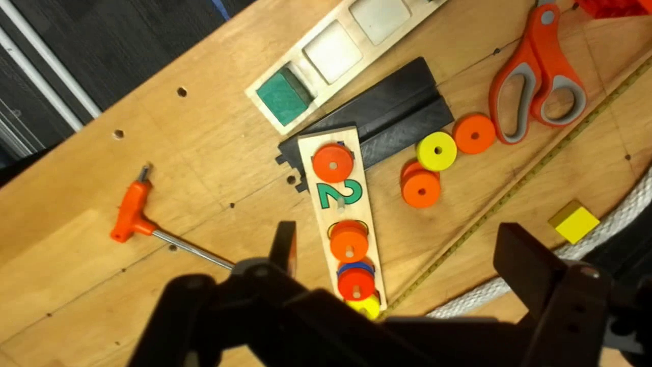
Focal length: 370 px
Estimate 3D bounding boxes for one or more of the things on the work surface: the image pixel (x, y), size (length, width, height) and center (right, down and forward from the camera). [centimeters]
1. black plastic part: [393, 115], [15.5, 6.4, 1.6], [3.2, -4.8, 34.9] cm
2. yellow cube: [573, 221], [3.2, 3.1, 1.6], [24.6, 3.7, 37.1] cm

